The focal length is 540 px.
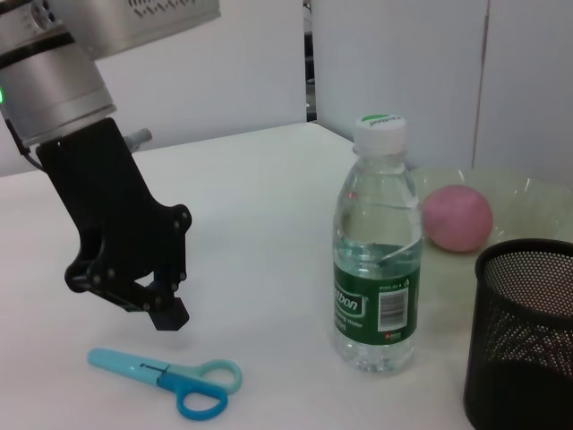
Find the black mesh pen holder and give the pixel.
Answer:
[524, 332]

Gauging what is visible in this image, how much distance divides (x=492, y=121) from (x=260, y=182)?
29.5 cm

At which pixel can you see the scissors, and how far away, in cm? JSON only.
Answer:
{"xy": [171, 377], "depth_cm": 38.6}

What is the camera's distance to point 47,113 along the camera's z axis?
30.8 centimetres

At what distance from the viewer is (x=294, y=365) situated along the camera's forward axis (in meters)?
0.401

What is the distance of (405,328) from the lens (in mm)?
371

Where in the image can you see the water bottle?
(378, 260)

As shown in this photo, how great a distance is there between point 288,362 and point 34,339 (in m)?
0.209

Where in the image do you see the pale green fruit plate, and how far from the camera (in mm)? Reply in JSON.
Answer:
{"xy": [528, 190], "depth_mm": 534}

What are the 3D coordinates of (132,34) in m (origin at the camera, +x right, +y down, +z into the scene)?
(-0.084, -0.095, 0.287)

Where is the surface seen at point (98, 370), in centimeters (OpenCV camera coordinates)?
(-14.4, 11.5, 40.6)

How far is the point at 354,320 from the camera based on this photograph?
36.9cm

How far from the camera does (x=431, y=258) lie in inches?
20.36

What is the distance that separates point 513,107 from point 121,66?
22.07 inches

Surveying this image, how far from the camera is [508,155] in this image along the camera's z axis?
0.572 meters

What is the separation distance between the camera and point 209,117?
0.899 metres

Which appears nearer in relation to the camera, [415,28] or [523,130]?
[523,130]

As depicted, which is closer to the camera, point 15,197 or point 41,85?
point 41,85

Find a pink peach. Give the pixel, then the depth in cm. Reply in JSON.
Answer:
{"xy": [457, 218], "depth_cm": 49.9}

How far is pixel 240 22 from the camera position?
85.3 cm

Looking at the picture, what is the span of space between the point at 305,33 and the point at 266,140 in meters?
0.200
